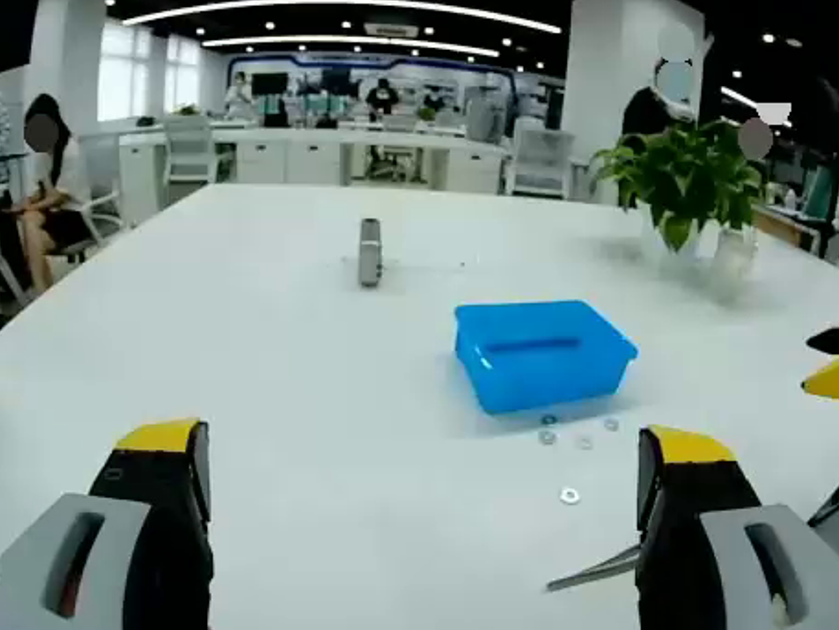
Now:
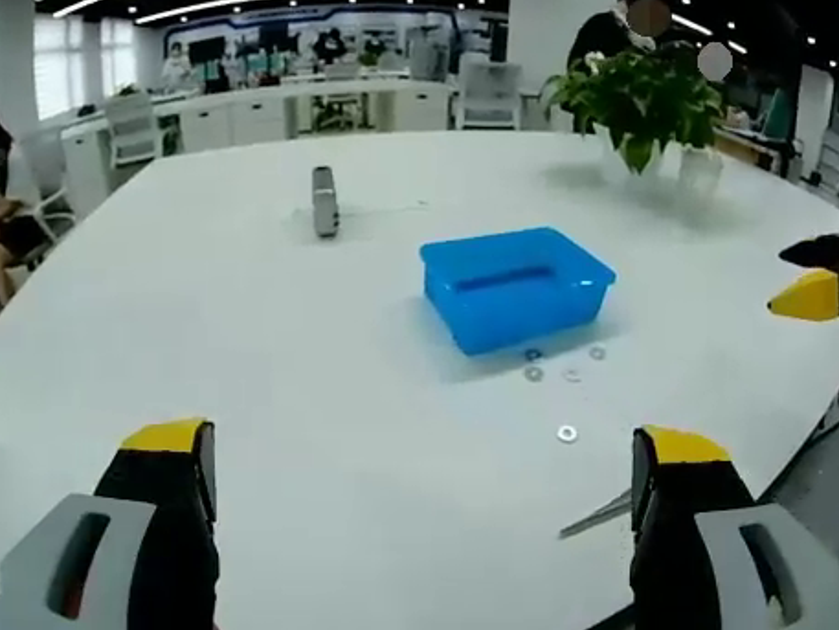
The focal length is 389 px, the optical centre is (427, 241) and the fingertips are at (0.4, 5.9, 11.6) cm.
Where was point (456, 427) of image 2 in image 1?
[467, 480]
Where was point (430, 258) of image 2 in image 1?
[463, 319]
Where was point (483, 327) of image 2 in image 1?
[506, 389]
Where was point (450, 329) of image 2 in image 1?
[475, 388]
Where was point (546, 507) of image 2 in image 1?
[542, 562]
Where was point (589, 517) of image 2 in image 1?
[580, 574]
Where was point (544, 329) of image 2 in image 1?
[565, 396]
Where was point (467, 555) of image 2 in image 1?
[461, 600]
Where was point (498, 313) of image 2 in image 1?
[522, 377]
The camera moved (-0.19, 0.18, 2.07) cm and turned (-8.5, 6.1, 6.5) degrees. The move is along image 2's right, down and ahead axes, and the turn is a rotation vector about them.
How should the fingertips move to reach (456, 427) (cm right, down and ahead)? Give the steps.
Match in image 1: (467, 480)
Lens distortion: too large to triangulate
Depth ~ 25.9 cm
Right of the camera ~ 2.1 cm
Down from the camera ~ 13.4 cm
Offset = (right, down, depth) - fingertips = (2.1, 13.4, 25.9) - (0.4, 5.9, 11.6) = (1.7, 7.5, 14.3) cm
If I closed now, would that point be between the fingertips? no
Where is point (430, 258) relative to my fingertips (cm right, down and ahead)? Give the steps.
Match in image 1: (463, 319)
Lens distortion: small
Without the rotation = (463, 319) rotated by (8.5, -6.1, -6.5) degrees = (426, 258)
Parallax in x = 426 - 430 = -4 px, too small to triangulate
Depth ~ 37.7 cm
Right of the camera = (x - centre x) * depth / focal length = (430 - 427) * 37.7 / 389 = 0.3 cm
Down from the camera = (y - centre y) * depth / focal length = (258 - 241) * 37.7 / 389 = 1.6 cm
Offset = (right, down, depth) - fingertips = (0.3, 1.6, 37.7) - (0.4, 5.9, 11.6) = (-0.1, -4.3, 26.1) cm
If I closed now, would that point be between the fingertips? no
